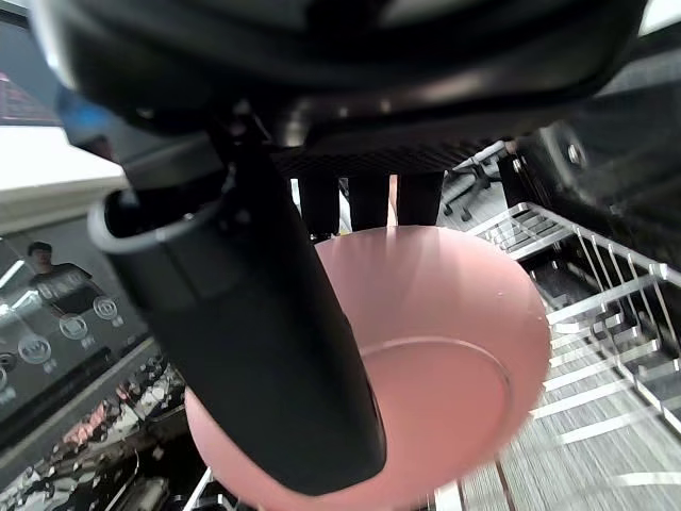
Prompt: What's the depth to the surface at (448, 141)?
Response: 61 mm

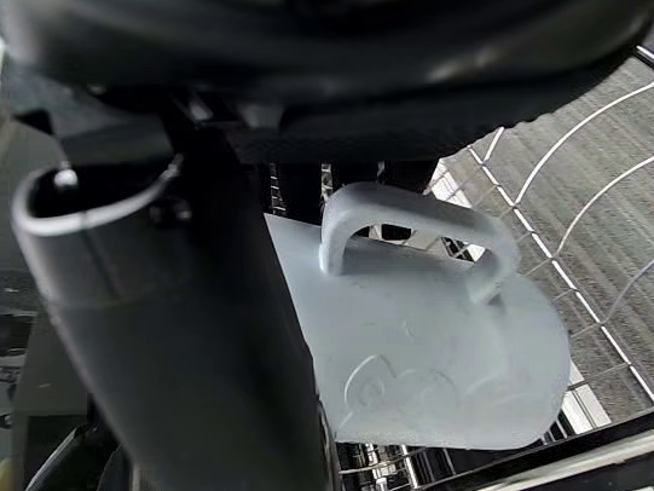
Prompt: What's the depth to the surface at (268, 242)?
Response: 63 mm

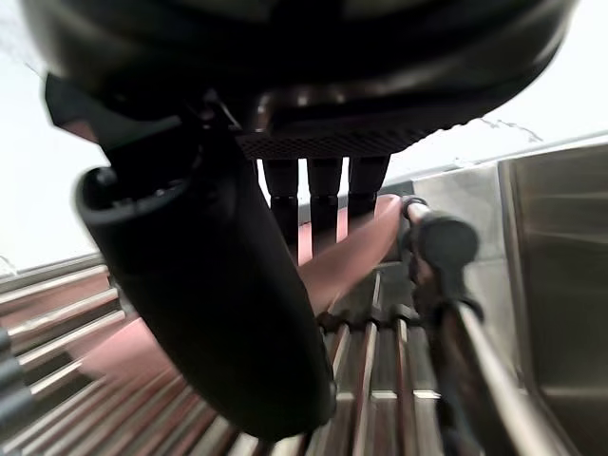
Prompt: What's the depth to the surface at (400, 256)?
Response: 139 mm

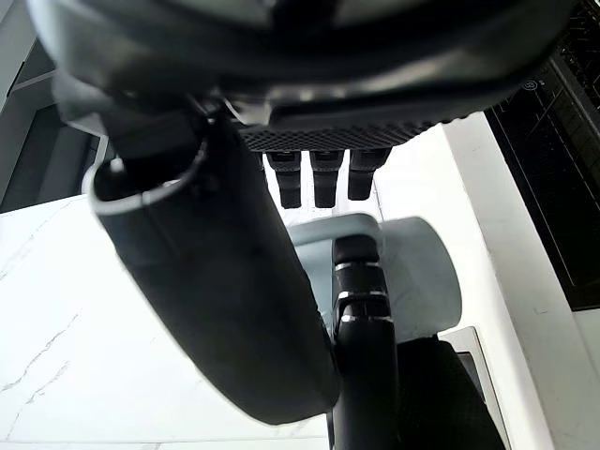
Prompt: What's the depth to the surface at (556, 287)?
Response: 192 mm

